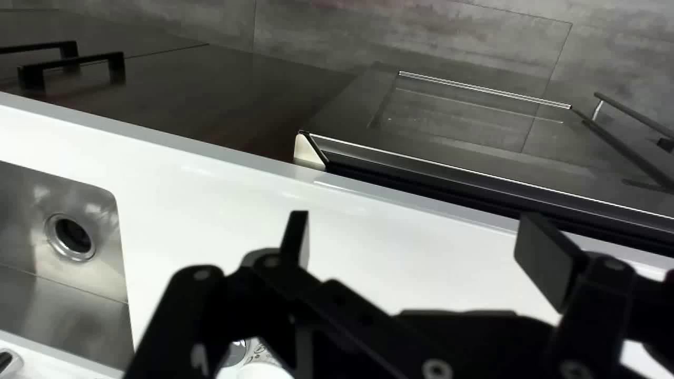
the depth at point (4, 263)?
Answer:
Roughly 920 mm.
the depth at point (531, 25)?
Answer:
Roughly 1071 mm.
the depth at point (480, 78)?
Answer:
Roughly 1142 mm.
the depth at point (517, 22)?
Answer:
Roughly 1074 mm.
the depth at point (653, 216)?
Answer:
Roughly 423 mm.
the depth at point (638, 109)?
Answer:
Roughly 1093 mm.
